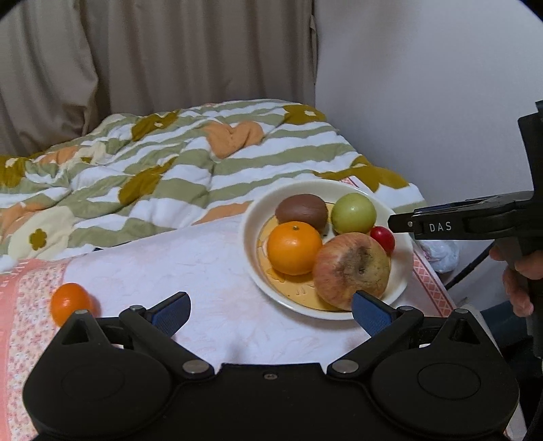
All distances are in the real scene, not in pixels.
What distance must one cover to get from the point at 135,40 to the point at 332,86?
0.982 metres

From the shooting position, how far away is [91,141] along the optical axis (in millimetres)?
846

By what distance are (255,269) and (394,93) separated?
0.819 m

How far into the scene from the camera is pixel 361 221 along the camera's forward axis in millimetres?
275

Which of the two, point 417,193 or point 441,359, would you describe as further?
point 417,193

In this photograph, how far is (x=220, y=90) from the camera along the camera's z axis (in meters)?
1.172

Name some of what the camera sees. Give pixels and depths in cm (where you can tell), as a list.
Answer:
- green apple [353, 214]: 27.6 cm
- cream plate [249, 217]: 28.9 cm
- blemished reddish apple [351, 271]: 19.8 cm
- mandarin [70, 302]: 19.9 cm
- red cherry tomato [382, 238]
- kiwi [300, 210]: 28.4 cm

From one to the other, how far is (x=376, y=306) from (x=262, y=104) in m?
1.134

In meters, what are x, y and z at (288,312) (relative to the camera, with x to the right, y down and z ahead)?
(0.018, 0.076, 0.247)

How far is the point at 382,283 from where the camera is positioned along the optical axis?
8.12 inches

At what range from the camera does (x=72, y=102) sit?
78.1 centimetres

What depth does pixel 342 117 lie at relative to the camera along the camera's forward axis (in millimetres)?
1041

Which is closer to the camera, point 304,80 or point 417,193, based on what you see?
point 417,193

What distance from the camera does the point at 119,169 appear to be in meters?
0.735

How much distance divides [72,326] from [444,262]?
2.665 ft

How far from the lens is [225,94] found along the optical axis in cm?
120.2

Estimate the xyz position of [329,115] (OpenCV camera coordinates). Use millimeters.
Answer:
(293, -605, 1137)

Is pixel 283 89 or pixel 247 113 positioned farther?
pixel 283 89
